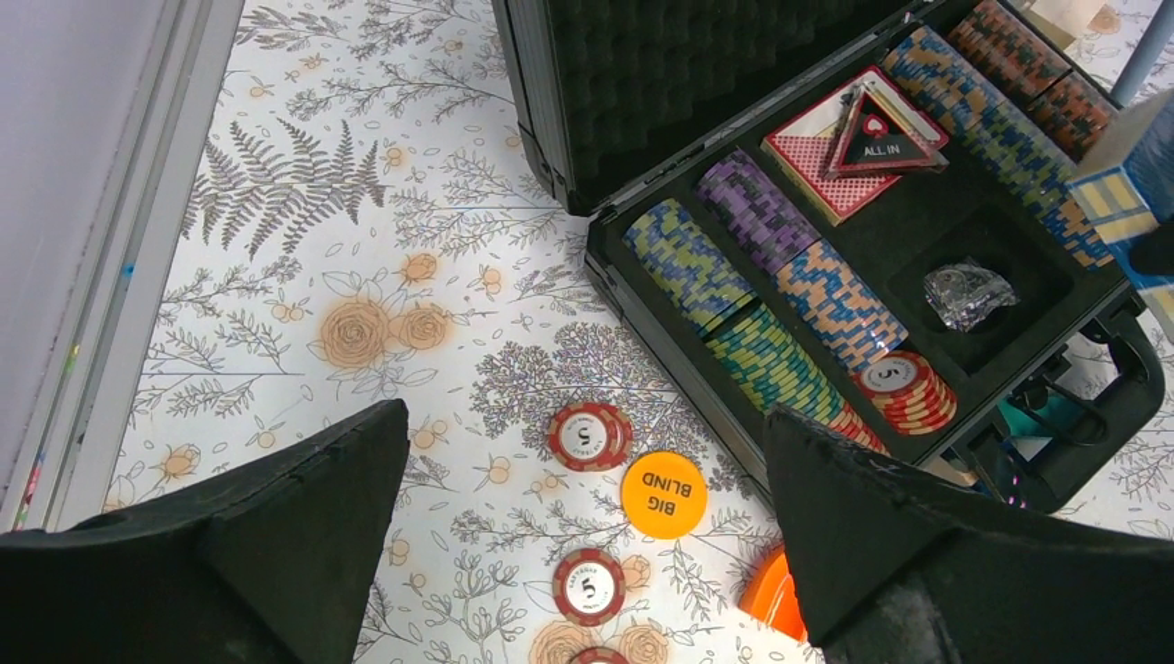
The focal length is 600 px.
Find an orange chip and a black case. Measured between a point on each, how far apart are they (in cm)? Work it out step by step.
Orange chip: at (662, 491), depth ≈ 33.8 cm
Black case: at (658, 82), depth ≈ 31.0 cm
Offset across the image ≈ 22.1 cm
Depth offset = 33.8 − 31.0 = 2.8 cm
Distance = √(offset across the image² + depth offset²) = √(22.1² + 2.8²) = 22.3 cm
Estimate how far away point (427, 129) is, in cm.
39.8
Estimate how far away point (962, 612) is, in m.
0.068
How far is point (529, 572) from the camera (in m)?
0.326
